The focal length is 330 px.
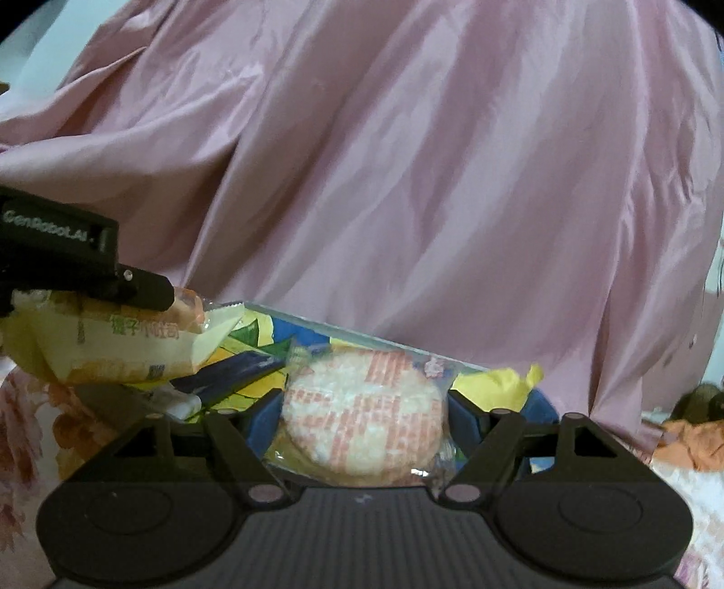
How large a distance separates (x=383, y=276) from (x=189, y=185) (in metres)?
0.234

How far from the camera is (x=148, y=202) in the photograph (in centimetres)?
24.8

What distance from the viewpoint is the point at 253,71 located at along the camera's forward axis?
312 millimetres

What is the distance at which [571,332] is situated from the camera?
17.85 inches

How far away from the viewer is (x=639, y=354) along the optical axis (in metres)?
0.402

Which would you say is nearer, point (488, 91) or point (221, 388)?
point (221, 388)

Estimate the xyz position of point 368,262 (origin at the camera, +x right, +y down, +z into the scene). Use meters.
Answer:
(0.003, -0.061, 0.388)

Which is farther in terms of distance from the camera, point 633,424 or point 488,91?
point 633,424

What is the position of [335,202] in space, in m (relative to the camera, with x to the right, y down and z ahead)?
(-0.036, -0.133, 0.381)

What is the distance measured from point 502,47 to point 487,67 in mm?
41

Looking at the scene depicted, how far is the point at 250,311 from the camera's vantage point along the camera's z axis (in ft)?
1.293

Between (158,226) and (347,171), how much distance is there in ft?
0.736

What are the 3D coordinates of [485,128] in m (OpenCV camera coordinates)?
(0.141, -0.219, 0.331)

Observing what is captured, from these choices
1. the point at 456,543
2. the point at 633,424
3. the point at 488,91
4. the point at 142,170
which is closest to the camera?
the point at 456,543

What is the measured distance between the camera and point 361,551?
1.63 inches

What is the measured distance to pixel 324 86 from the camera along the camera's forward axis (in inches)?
11.68

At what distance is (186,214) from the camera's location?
28.9 cm

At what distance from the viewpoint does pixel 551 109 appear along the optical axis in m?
0.306

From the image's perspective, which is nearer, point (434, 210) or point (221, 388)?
point (221, 388)

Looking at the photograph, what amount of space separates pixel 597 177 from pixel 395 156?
28.7cm

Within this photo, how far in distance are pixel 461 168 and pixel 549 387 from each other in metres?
0.350

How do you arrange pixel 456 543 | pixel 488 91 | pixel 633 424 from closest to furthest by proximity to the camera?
1. pixel 456 543
2. pixel 488 91
3. pixel 633 424

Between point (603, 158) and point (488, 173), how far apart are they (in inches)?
7.91
